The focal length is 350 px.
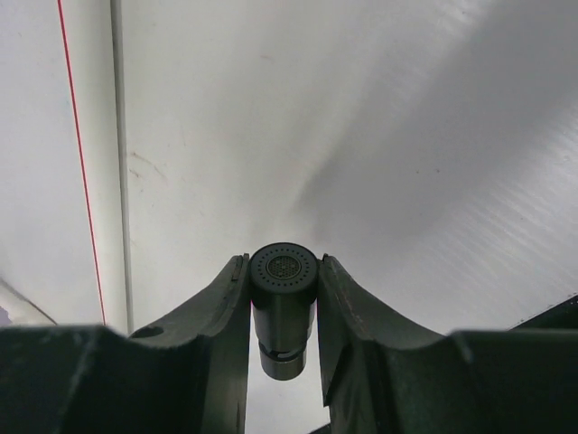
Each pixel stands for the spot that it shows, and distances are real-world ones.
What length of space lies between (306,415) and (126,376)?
316 mm

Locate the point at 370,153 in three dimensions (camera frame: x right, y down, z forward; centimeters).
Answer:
(3.6, -3.0, 15.8)

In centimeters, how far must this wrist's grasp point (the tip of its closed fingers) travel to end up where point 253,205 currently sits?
6.9

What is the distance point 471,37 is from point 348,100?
50mm

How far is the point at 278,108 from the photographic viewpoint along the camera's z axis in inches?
6.64

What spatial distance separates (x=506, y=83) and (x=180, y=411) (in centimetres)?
13.7

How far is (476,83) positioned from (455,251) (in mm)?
74

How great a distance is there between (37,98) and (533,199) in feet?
1.070

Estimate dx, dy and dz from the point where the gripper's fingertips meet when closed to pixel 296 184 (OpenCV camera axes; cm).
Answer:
(0.5, -3.7, 3.7)

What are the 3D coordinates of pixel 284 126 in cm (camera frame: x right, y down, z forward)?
(-0.3, -4.6, 17.2)

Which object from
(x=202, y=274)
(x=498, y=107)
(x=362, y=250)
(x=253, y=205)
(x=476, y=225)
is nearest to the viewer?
(x=498, y=107)

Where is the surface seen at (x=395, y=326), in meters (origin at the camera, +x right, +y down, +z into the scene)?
(0.022, 0.022, 0.074)

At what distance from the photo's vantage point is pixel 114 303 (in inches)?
13.58

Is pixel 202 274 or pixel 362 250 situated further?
pixel 202 274

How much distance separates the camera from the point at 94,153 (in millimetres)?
232

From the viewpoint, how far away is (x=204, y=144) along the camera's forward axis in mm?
204

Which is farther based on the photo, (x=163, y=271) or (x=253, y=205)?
(x=163, y=271)

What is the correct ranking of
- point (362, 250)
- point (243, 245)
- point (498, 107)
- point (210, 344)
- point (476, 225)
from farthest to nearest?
point (243, 245) > point (362, 250) > point (476, 225) > point (498, 107) > point (210, 344)

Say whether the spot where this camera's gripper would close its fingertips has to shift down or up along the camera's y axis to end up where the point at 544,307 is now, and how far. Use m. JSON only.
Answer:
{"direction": "down", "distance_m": 0.021}

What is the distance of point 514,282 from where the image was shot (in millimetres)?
156

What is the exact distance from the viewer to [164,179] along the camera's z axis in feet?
0.783

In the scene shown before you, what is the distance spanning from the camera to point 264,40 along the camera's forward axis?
155 millimetres

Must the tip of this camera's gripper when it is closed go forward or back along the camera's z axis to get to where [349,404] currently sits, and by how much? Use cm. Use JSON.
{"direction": "back", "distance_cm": 8.1}

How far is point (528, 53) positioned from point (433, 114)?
34 millimetres

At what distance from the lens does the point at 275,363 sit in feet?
0.512

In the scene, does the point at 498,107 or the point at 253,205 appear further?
the point at 253,205

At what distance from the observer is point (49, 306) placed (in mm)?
518
